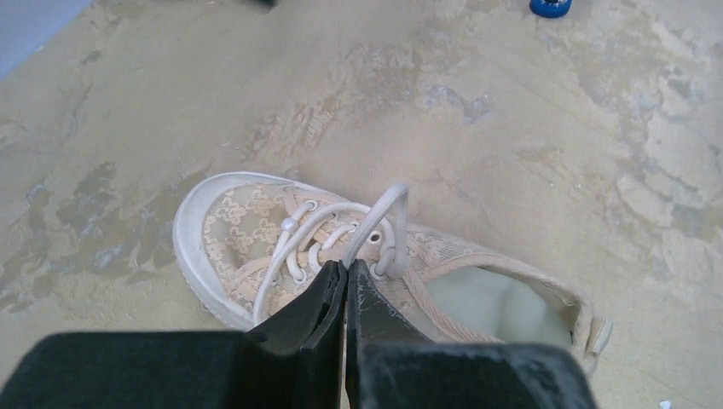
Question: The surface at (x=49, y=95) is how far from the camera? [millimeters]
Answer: 351

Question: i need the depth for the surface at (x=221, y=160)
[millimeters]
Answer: 297

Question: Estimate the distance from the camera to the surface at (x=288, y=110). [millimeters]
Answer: 318

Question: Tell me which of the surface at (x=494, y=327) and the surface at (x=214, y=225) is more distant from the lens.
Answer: surface at (x=214, y=225)

